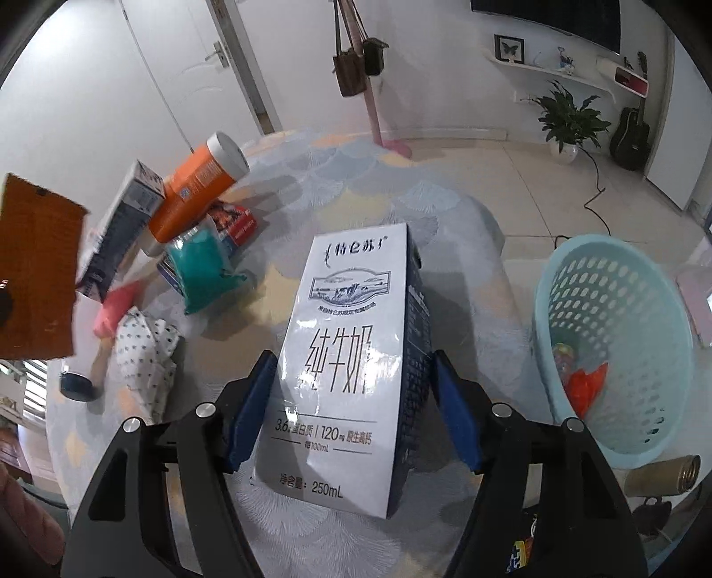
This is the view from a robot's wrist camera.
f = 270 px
Please compare the spot at (402, 503) and the spot at (564, 247) and say which is nearer to the camera. Reply in plain English.
The spot at (402, 503) is closer.
What's the depth to the spot at (269, 101)? Reply in plain English.
1435 mm.
The spot at (499, 80) from the spot at (438, 307), distance? Reply in plain English.
Roughly 1785 mm in a straight line.
Looking from the camera, how much further away is the spot at (499, 80) than the spot at (172, 488)? Reply in plain English.
By about 999 mm.
In this picture, how far from the camera is the spot at (438, 307)? Reply in plain English.
Approximately 157 mm.
The spot at (423, 308) — depth? Reply in plain English.
124 mm or so.
